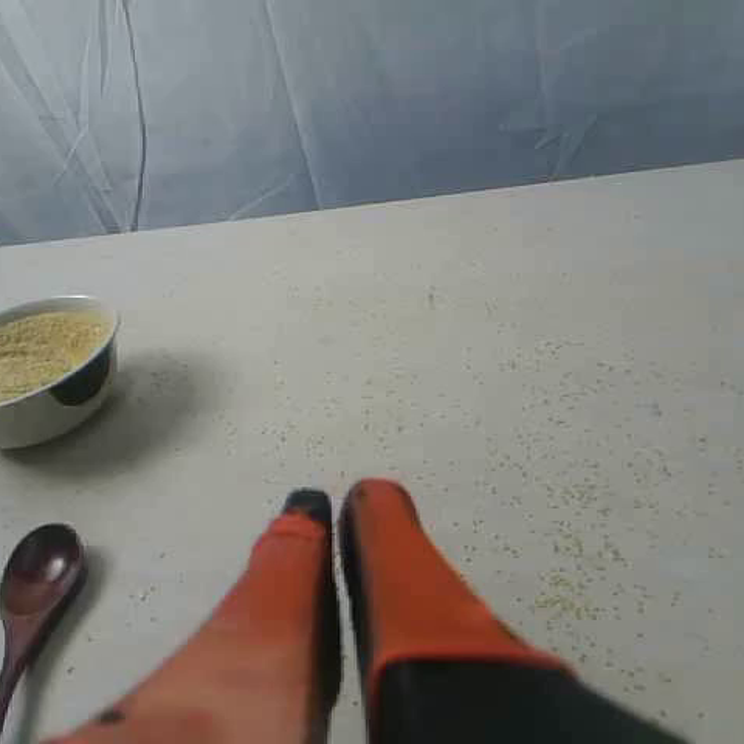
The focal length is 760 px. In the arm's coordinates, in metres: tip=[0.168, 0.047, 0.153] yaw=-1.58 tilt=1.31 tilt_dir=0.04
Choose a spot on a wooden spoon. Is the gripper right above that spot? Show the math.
Wooden spoon: at (39, 578)
Spot straight below the gripper: below the picture
Error right in the picture ≈ -0.171 m
Error up in the picture ≈ 0.155 m
Picture right, in the arm's axes = (cos(yaw), sin(yaw)) = (cos(-1.58), sin(-1.58)) = (-0.009, -1.000)
Picture up, in the arm's axes = (-sin(yaw), cos(yaw)) = (1.000, -0.009)
Move = error right * picture right + error up * picture up = -0.171 * (-0.009, -1.000) + 0.155 * (1.000, -0.009) = (0.157, 0.170) m
New position = tip + move = (0.168, 0.047) + (0.157, 0.170) = (0.325, 0.217) m
Distance to move = sqrt(0.157^2 + 0.170^2) = 0.231 m
Lined up (within 0.02 m)? 0.231 >= 0.02, so no
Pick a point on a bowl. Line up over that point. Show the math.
Bowl: at (19, 409)
Spot straight below the gripper: below the picture
Error right in the picture ≈ -0.201 m
Error up in the picture ≈ 0.248 m
Picture right, in the arm's axes = (cos(yaw), sin(yaw)) = (cos(-1.58), sin(-1.58)) = (-0.009, -1.000)
Picture up, in the arm's axes = (-sin(yaw), cos(yaw)) = (1.000, -0.009)
Move = error right * picture right + error up * picture up = -0.201 * (-0.009, -1.000) + 0.248 * (1.000, -0.009) = (0.250, 0.199) m
New position = tip + move = (0.168, 0.047) + (0.250, 0.199) = (0.418, 0.246) m
Distance to move = sqrt(0.250^2 + 0.199^2) = 0.320 m
Lined up before the move (within 0.02 m)? 0.320 >= 0.02, so no
